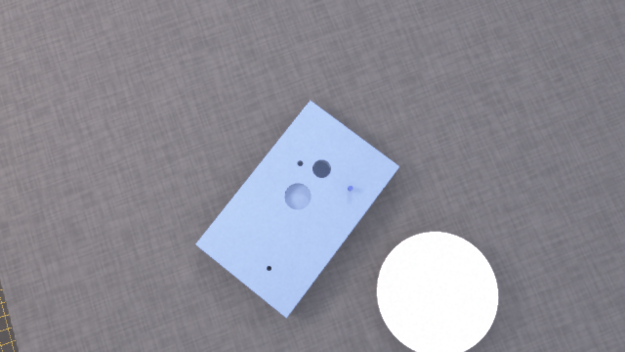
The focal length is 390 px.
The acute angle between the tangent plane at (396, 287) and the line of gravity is 90°.
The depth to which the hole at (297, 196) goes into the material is 0.005 m.
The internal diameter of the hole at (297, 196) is 0.023 m.
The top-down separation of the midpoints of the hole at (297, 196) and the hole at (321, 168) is 0.032 m.
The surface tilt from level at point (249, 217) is 0°.
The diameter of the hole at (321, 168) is 0.016 m.
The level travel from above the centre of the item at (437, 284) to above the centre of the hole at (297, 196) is 0.143 m.
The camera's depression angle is 82°.
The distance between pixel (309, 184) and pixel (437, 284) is 0.144 m.
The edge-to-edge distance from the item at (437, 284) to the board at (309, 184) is 0.038 m.
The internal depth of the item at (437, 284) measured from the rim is 0.014 m.
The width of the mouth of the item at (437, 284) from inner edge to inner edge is 0.099 m.
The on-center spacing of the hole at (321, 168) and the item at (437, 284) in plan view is 0.144 m.
